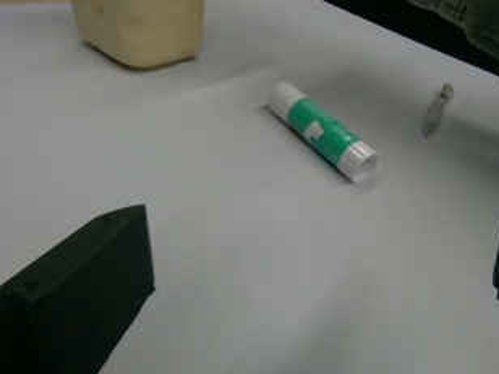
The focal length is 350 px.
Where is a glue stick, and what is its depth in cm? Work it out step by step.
Position in the image: (352, 157)
Opposite edges: (310, 143), (333, 117)
Size in pixels = sqrt((333 - 310)**2 + (143 - 117)**2) = 35 px
True size ~ 2.4 cm
Depth = focal length * true size / size in pixels = 350 * 2.4 / 35 = 24.0 cm
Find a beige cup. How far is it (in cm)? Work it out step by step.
Position in the image: (145, 31)
Opposite edges: (80, 34), (201, 34)
Size in pixels = 201 - 80 = 121 px
True size ~ 9.7 cm
Depth = focal length * true size / size in pixels = 350 * 9.7 / 121 = 28.1 cm
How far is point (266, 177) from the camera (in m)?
0.227
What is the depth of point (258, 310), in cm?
15.9
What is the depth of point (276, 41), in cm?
40.6
